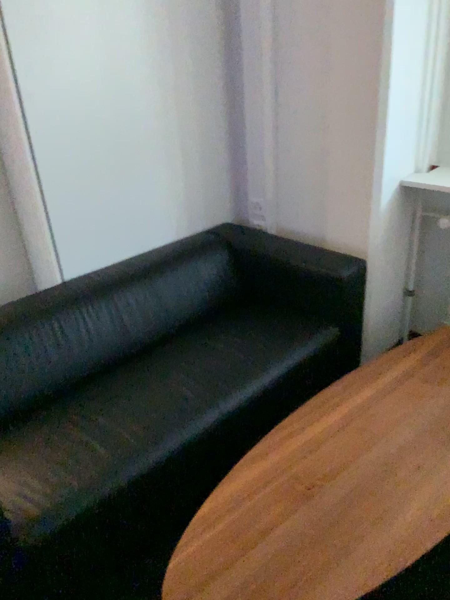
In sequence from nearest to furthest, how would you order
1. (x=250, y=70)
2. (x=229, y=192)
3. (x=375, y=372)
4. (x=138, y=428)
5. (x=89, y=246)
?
(x=138, y=428) → (x=375, y=372) → (x=89, y=246) → (x=250, y=70) → (x=229, y=192)

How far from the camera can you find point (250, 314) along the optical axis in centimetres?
226

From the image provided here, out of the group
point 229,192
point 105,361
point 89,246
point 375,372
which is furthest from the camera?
point 229,192

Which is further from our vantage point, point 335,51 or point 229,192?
point 229,192

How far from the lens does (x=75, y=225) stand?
2.07 meters

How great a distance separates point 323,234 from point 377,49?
835 millimetres

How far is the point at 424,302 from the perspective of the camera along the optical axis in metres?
2.61

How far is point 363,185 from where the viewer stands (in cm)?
212

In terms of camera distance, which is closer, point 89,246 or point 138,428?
point 138,428

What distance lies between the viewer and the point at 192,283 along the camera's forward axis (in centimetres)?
224

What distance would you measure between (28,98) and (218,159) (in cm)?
98

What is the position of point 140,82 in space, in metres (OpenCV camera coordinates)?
(-0.34, -0.87, 2.07)

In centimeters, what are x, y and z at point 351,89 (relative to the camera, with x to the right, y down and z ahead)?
(51, -82, 202)

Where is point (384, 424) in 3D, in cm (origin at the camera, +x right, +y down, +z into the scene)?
(50, 41, 157)

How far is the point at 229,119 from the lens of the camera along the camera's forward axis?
250 centimetres

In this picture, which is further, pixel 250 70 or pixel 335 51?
pixel 250 70

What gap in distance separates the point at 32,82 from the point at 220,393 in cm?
128

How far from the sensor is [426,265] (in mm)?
2502

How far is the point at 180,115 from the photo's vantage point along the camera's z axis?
2.27 metres

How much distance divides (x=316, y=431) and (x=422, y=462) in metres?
0.31

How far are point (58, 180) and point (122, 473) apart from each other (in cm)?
114

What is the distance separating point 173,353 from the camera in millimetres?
1997

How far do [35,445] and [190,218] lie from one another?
1325mm
